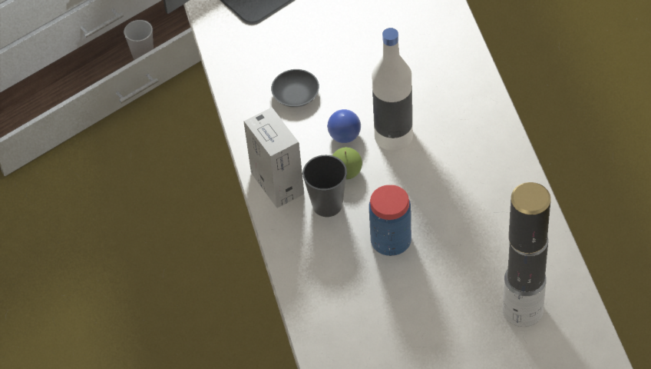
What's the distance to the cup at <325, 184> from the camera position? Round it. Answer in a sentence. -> The cup at <325, 184> lies at roughly 3.3 meters from the camera.
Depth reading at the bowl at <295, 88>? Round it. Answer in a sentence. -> In this image, the depth of the bowl at <295, 88> is roughly 3.4 meters.
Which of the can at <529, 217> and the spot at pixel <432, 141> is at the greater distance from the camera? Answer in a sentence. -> Between the spot at pixel <432, 141> and the can at <529, 217>, the one that lies farther from the camera is the spot at pixel <432, 141>.
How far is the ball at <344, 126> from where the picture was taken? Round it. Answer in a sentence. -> The ball at <344, 126> lies at roughly 3.3 meters from the camera.
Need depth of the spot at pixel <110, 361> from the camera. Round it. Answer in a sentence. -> Looking through the camera, the spot at pixel <110, 361> is about 3.9 meters away.
